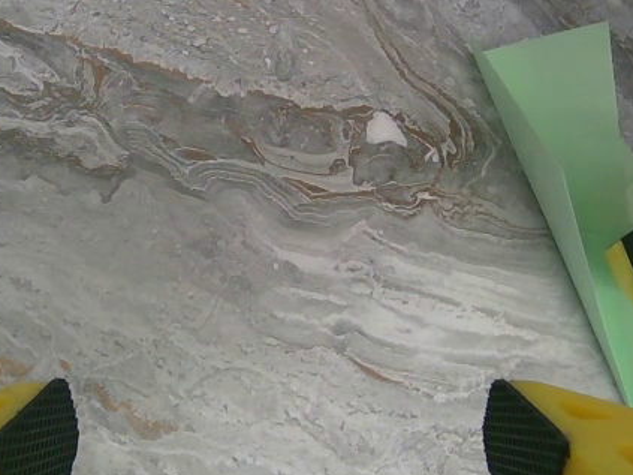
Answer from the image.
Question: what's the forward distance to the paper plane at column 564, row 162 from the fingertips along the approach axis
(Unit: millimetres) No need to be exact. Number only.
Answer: 213

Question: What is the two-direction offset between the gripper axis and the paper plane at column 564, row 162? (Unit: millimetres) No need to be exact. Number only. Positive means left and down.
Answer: (-148, 45)

